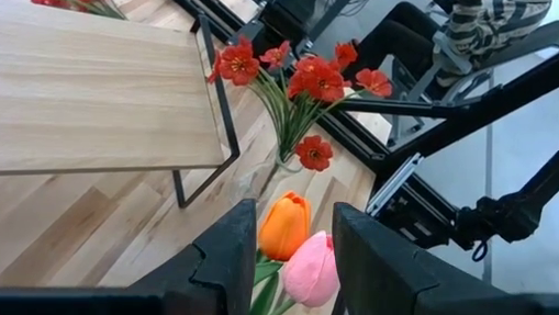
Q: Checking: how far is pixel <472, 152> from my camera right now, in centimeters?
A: Approximately 290.3 cm.
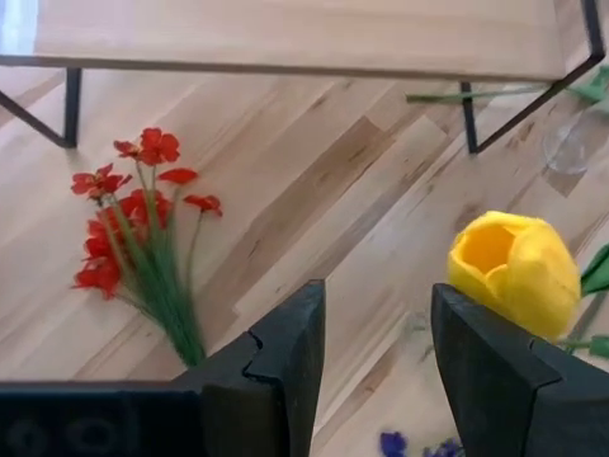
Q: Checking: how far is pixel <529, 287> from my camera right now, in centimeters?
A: Approximately 9.0 cm.
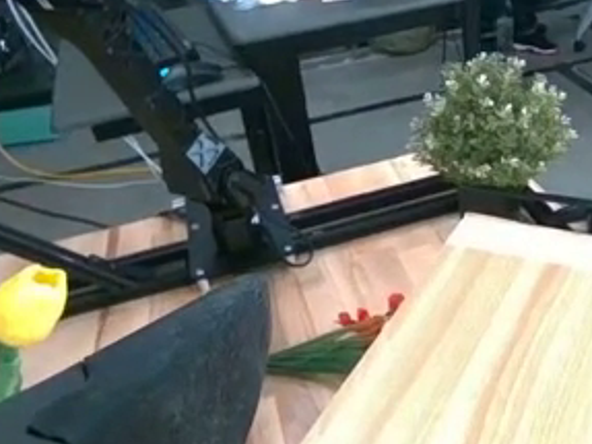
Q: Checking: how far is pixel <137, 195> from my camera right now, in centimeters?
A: Approximately 275.2 cm.
